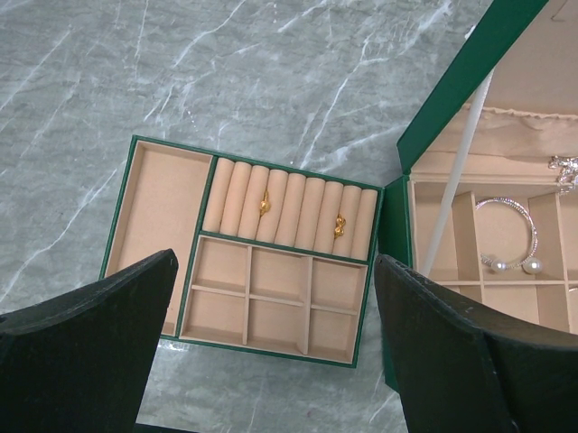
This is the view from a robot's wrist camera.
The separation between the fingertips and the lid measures 0.196 metres.
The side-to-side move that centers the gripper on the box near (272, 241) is 0.008 metres left.
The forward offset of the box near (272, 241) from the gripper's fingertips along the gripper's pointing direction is 0.092 metres.
